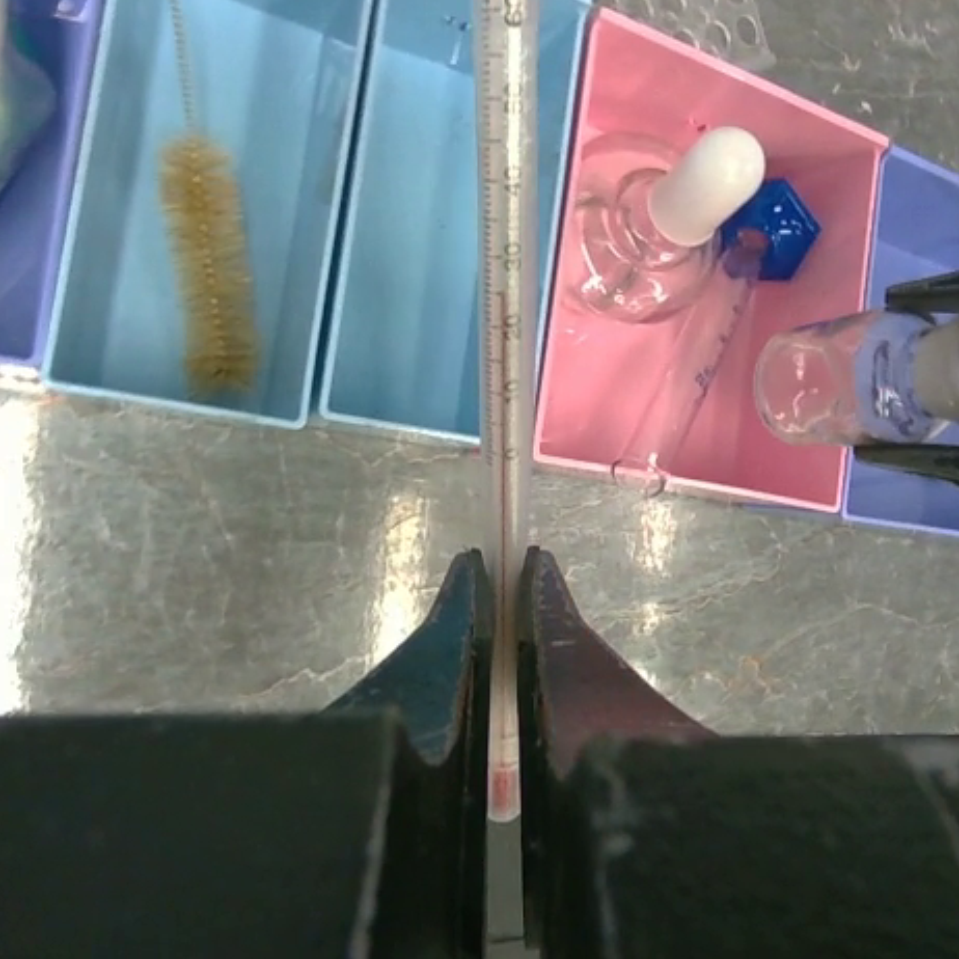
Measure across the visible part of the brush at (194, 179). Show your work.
True span ≈ 2.3 cm
Opposite edges: (161, 185), (232, 174)
Span in pixels = √((232 - 161)² + (185 - 174)²) = 72 px
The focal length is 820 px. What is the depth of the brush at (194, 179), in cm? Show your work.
Distance from the camera = focal length × true span / span in pixels = 820 × 2.3 / 72 = 26.2 cm
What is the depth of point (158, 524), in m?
0.303
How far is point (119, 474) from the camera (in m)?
0.297
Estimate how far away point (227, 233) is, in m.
0.277
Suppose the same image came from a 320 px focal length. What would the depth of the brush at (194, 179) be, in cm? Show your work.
Distance from the camera = focal length × true span / span in pixels = 320 × 2.3 / 72 = 10.2 cm
